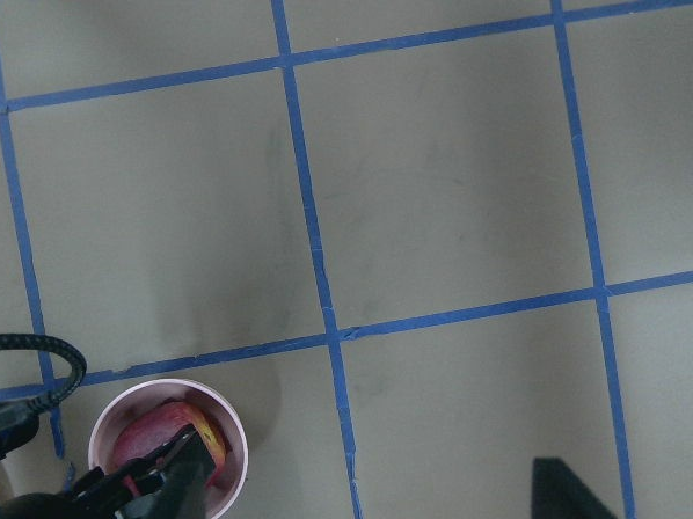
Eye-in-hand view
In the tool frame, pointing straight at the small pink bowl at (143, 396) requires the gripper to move down.
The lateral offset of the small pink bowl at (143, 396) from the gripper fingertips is 6.2 inches left.
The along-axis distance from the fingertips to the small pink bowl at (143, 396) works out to 10.0 inches.
